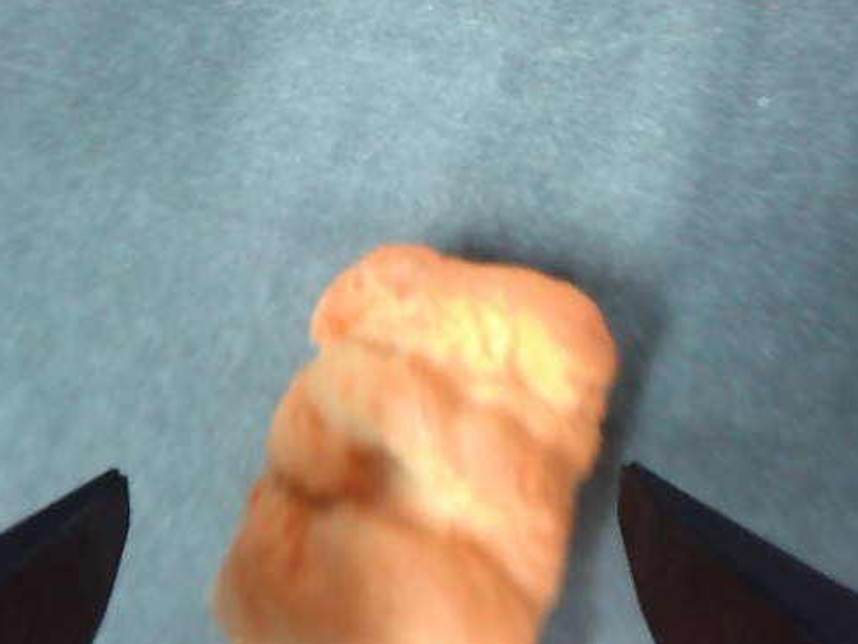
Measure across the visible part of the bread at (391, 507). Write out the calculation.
Actual size ~ 5.7 cm
Opposite edges: (259, 474), (567, 551)
Size in the image = sqrt((567 - 259)**2 + (551 - 474)**2) = 317 px
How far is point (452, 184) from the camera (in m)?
0.180
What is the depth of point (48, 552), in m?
0.097
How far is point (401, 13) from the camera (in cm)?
19.2
